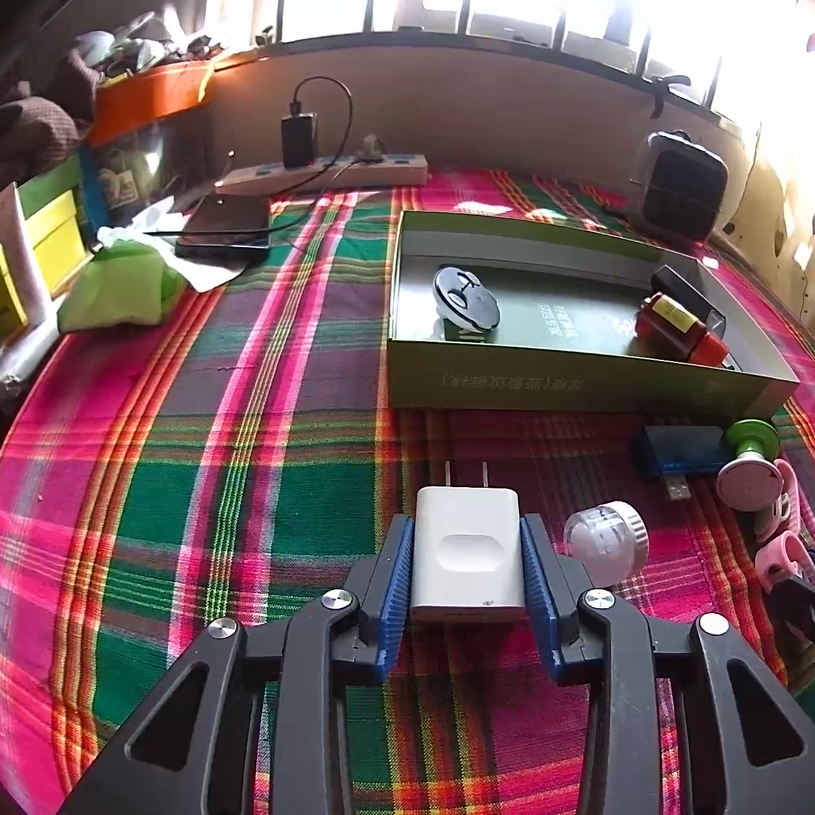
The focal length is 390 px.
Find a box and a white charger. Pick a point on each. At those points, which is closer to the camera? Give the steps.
Box: pixel (570, 289), depth ≈ 24.4 cm
White charger: pixel (466, 547), depth ≈ 10.7 cm
Depths: 10.7 < 24.4
Closer to the camera: white charger
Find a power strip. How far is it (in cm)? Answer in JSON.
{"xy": [400, 171], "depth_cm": 36.0}
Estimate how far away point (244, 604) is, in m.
0.10
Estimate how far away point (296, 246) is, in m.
0.25
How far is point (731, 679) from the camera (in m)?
0.05
